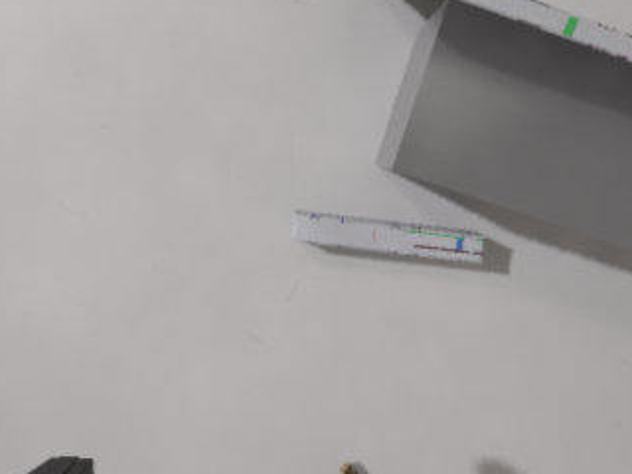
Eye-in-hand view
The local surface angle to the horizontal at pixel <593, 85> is 0 deg.
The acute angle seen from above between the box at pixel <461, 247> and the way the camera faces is 87 deg.
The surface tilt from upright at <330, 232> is 90 deg.
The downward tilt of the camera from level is 83 deg.
